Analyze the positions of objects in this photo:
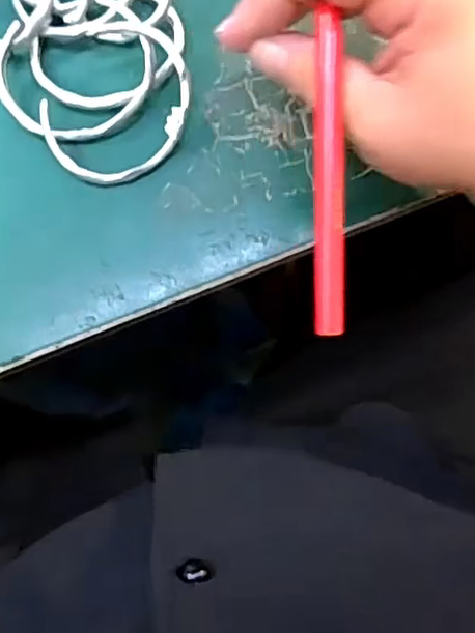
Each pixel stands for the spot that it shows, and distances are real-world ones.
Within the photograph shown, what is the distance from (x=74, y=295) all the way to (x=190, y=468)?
0.289ft

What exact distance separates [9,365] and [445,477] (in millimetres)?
216

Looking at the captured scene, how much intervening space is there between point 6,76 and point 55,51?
25 mm

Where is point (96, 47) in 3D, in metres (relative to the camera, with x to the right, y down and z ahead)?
(-0.064, -0.123, 0.283)

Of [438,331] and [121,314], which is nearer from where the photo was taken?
[121,314]

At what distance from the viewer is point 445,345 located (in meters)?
0.445

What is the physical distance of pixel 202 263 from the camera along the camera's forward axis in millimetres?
272

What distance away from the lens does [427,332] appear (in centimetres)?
45.0

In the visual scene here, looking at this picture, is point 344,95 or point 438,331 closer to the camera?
point 344,95

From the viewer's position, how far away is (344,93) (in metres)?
0.215

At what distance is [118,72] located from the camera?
28.1cm

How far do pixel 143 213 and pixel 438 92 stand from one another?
0.427 feet

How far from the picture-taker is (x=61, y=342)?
26.6 cm

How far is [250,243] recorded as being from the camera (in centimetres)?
27.4

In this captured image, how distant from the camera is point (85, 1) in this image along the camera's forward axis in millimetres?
267

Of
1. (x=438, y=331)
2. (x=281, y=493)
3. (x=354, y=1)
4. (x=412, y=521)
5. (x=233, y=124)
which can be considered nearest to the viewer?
(x=354, y=1)

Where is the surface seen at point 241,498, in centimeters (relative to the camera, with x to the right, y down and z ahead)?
(0.1, 7.2, 25.3)

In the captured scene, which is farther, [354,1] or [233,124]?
[233,124]

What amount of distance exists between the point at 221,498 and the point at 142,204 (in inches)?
4.99

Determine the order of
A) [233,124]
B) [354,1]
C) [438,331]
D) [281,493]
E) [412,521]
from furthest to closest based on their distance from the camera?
[438,331] → [233,124] → [281,493] → [412,521] → [354,1]

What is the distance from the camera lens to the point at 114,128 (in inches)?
10.70

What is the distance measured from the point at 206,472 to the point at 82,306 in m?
0.087

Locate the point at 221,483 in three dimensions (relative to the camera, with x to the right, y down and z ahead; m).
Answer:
(-0.007, 0.068, 0.261)
